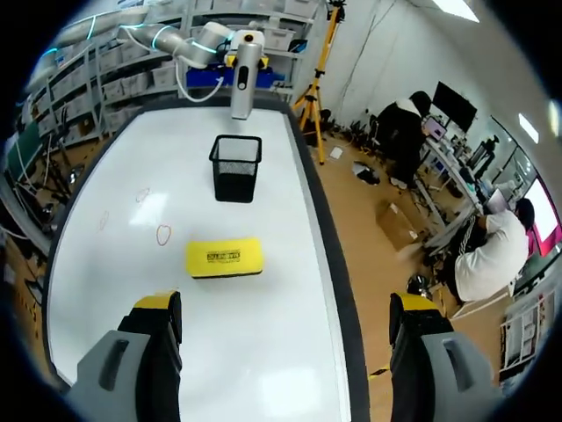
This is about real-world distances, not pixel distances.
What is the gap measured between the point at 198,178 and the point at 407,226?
4.612ft

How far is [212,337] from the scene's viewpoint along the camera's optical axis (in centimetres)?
19.3

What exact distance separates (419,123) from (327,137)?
1254 mm

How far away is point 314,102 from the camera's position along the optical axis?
1574mm

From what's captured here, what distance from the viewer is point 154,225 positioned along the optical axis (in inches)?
10.36

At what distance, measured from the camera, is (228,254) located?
24.0 centimetres

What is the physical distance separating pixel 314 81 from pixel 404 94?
1855 millimetres

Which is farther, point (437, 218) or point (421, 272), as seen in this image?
point (437, 218)

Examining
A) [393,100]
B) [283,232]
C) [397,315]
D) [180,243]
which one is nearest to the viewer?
[397,315]

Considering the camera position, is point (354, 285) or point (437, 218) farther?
point (437, 218)

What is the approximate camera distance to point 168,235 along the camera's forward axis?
0.857 ft

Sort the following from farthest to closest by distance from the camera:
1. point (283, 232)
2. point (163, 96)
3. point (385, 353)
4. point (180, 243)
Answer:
1. point (163, 96)
2. point (385, 353)
3. point (283, 232)
4. point (180, 243)

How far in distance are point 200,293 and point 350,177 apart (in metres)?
1.829

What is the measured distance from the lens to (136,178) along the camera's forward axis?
308 mm

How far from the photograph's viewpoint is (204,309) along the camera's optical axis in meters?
0.212

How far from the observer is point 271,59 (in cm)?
157.9

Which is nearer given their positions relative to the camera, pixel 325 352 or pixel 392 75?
pixel 325 352

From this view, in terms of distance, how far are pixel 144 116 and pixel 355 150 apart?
2.279 meters

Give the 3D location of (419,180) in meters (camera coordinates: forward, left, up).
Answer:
(1.879, -1.699, 0.437)

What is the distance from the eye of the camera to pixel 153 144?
383mm

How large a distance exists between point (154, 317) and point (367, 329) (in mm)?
1266

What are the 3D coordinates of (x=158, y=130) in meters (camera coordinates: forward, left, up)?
(0.424, 0.388, 0.258)

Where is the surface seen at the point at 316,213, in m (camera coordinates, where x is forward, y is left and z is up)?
(0.360, -0.061, 0.004)
